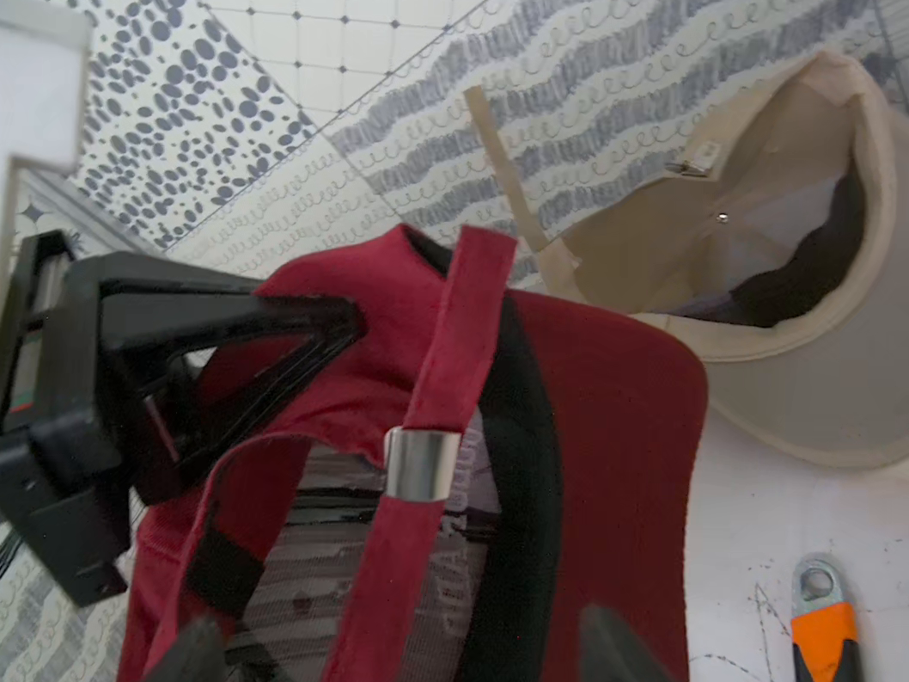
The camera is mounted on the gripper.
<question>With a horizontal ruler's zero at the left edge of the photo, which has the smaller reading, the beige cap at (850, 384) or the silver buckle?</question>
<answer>The silver buckle</answer>
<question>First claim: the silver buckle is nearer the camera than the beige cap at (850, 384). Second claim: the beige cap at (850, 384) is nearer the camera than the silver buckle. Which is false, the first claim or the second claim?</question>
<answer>The second claim</answer>
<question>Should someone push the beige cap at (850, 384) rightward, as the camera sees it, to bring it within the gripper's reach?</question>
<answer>No</answer>
